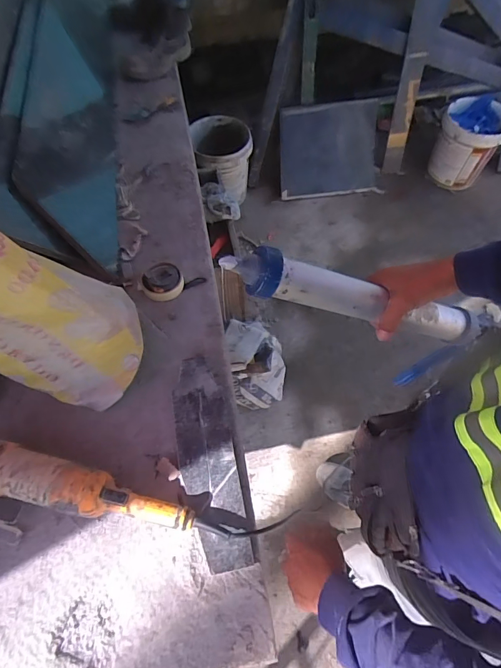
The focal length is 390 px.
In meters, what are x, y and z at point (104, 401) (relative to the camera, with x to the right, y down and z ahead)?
(-0.234, 0.109, 0.627)

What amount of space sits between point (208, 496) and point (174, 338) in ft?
0.95

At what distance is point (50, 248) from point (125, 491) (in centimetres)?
49.7

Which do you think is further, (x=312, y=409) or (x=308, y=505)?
(x=312, y=409)

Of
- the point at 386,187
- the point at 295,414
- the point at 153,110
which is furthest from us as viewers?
the point at 386,187

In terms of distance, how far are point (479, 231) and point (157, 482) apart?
6.164ft

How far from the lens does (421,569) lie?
447 millimetres

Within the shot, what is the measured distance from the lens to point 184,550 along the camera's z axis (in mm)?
548

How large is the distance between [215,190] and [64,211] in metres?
0.74

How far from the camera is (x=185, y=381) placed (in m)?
0.66

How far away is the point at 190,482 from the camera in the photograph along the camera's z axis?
574 millimetres

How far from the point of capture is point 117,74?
1158 mm

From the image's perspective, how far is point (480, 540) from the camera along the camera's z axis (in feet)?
1.07

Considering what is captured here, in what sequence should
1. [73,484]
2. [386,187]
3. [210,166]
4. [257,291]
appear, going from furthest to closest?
1. [386,187]
2. [210,166]
3. [73,484]
4. [257,291]

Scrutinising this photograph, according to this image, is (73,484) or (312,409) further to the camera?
(312,409)

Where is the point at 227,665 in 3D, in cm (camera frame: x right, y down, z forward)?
(-2.8, 41.4, 48.6)

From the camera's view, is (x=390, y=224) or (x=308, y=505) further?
(x=390, y=224)

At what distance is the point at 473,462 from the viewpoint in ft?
1.05

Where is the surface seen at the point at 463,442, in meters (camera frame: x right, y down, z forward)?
(0.179, 0.091, 0.326)

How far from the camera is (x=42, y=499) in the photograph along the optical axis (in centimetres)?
53.2

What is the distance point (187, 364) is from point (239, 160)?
1.34 metres

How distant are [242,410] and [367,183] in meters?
1.64

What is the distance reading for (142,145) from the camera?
1016mm
